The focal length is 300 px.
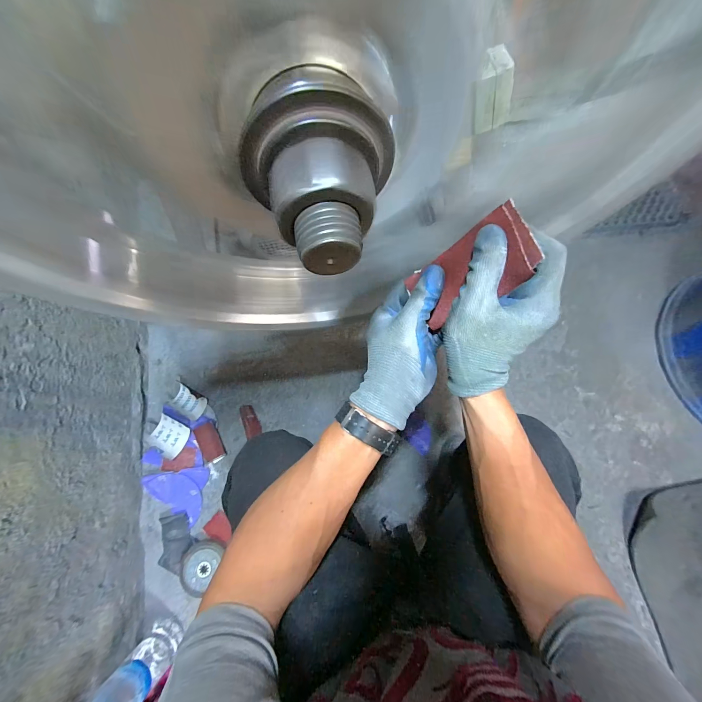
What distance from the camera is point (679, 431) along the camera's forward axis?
791 mm

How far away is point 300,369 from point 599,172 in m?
0.715

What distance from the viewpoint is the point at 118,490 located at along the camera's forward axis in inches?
25.69

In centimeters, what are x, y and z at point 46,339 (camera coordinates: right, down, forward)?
(-55.7, -2.2, 55.3)

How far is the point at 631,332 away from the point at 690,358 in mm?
134

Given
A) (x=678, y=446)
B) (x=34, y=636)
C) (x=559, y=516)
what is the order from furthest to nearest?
1. (x=678, y=446)
2. (x=34, y=636)
3. (x=559, y=516)

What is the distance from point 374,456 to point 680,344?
3.223 feet

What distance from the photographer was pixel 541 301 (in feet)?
0.784

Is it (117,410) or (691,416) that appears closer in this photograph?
(117,410)

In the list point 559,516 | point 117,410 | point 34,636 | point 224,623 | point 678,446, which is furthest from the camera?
point 678,446

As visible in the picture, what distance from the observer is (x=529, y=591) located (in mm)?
284

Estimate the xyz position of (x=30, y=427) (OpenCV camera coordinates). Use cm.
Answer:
(-53.1, 12.6, 50.0)

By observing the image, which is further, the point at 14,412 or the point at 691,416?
the point at 691,416

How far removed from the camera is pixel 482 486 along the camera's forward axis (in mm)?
306

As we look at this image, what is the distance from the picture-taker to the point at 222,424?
785mm

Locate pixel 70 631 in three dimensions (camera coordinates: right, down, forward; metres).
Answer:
(-0.471, 0.471, 0.508)

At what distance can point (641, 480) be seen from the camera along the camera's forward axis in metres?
0.754

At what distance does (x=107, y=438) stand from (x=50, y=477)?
13.9 centimetres

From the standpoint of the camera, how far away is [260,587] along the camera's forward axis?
269mm

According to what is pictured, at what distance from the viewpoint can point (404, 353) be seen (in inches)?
11.09

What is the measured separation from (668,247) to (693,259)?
8.5 cm

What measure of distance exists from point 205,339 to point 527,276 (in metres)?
0.817
